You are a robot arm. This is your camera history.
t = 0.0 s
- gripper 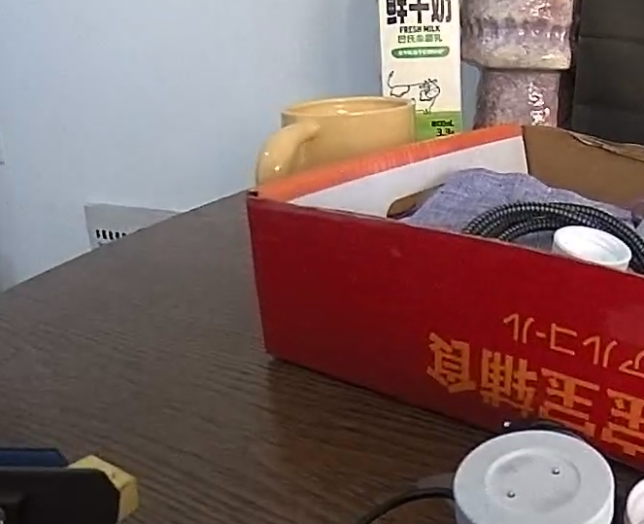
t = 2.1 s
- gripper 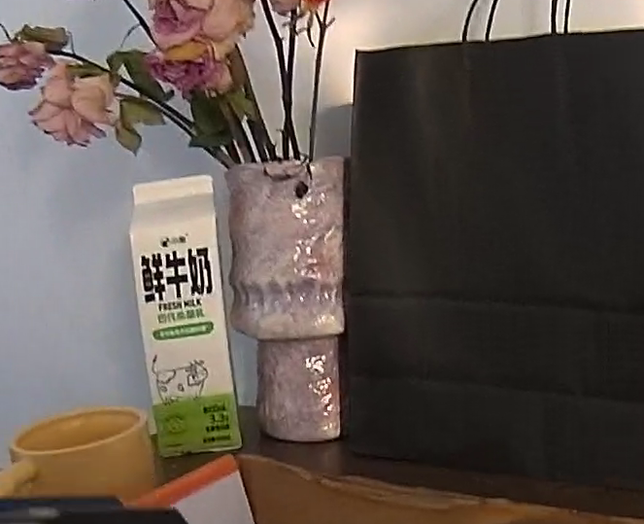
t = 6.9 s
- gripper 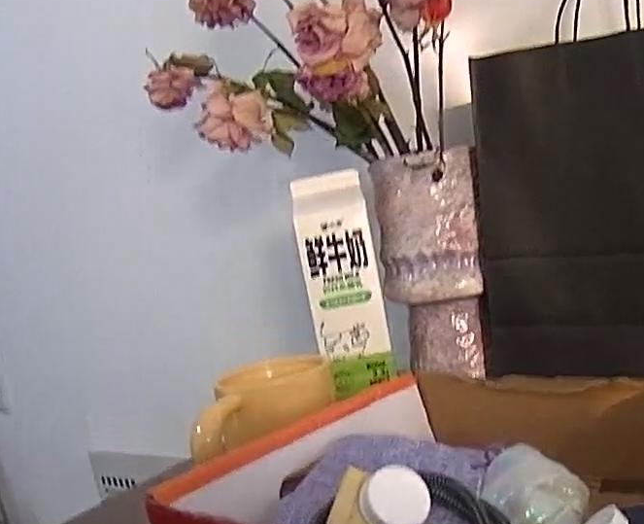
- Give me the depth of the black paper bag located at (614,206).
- around 0.585 m
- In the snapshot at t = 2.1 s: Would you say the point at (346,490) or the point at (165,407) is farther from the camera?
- the point at (165,407)
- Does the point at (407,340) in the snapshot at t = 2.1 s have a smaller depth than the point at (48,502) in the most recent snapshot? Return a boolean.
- true
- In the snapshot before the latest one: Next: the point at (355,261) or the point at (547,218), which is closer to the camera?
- the point at (547,218)
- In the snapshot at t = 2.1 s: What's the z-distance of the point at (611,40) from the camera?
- around 0.453 m
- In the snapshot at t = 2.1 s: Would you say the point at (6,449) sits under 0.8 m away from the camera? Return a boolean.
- false
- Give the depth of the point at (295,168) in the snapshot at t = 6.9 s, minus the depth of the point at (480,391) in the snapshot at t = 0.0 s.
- 0.714 m
